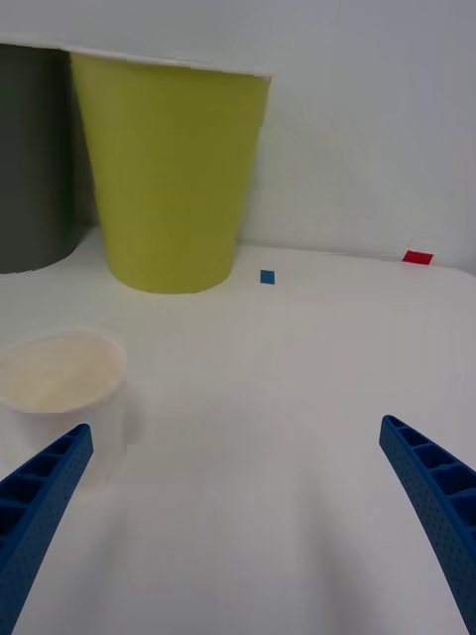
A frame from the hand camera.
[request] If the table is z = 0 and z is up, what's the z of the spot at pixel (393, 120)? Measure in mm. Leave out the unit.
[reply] 193
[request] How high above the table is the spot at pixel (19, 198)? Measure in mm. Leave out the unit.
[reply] 91
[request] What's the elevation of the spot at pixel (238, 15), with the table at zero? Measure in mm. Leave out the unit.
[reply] 278
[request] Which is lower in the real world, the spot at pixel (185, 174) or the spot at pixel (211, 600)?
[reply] spot at pixel (211, 600)
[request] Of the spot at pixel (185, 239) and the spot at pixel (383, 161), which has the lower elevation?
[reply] spot at pixel (185, 239)
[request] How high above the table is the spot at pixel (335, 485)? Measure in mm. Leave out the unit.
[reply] 0
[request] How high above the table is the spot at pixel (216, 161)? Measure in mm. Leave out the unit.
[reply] 152
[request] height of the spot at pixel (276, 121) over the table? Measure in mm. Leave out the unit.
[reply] 173
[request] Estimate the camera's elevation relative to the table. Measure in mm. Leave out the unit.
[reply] 233
